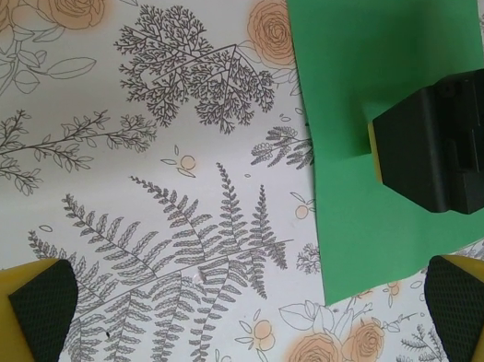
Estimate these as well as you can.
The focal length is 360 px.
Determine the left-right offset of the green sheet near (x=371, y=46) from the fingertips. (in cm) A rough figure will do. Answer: right: 8 centimeters
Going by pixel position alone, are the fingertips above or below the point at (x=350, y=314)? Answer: above
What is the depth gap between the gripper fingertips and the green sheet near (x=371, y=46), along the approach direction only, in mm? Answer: roughly 170 millimeters
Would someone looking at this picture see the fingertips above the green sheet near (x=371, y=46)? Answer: no
